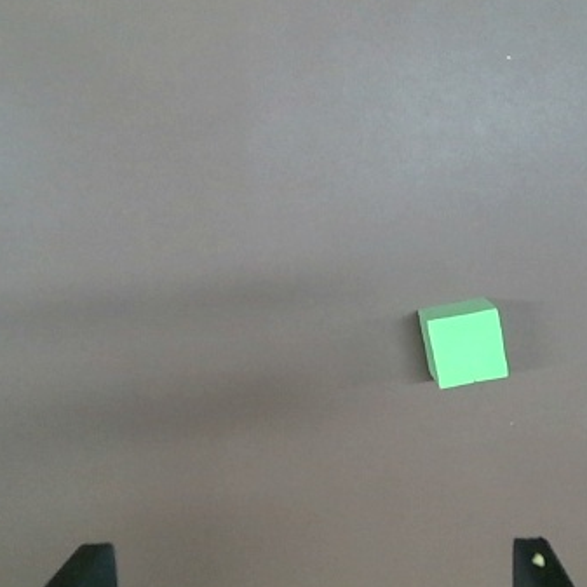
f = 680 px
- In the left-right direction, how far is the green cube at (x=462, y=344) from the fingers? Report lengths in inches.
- Probably 3.8 in to the right.
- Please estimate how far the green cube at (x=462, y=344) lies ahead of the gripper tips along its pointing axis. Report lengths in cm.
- The green cube at (x=462, y=344) is 39.2 cm ahead.
